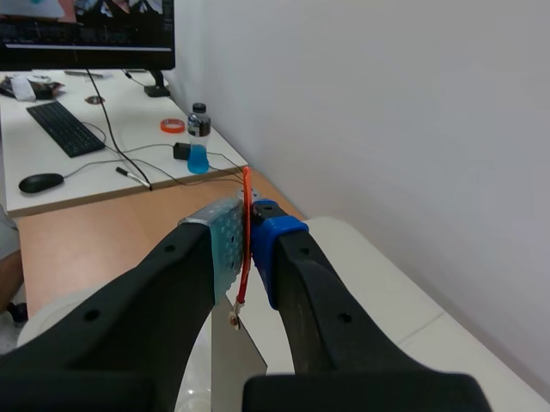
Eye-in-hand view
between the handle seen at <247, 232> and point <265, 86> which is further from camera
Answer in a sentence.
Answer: Between point <265, 86> and the handle seen at <247, 232>, the one that lies farther from the camera is point <265, 86>.
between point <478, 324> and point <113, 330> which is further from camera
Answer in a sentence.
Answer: Between point <113, 330> and point <478, 324>, the one that lies farther from the camera is point <478, 324>.
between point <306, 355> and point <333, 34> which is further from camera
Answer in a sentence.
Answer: Between point <333, 34> and point <306, 355>, the one that lies farther from the camera is point <333, 34>.
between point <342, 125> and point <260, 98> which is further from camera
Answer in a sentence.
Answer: Between point <260, 98> and point <342, 125>, the one that lies farther from the camera is point <260, 98>.
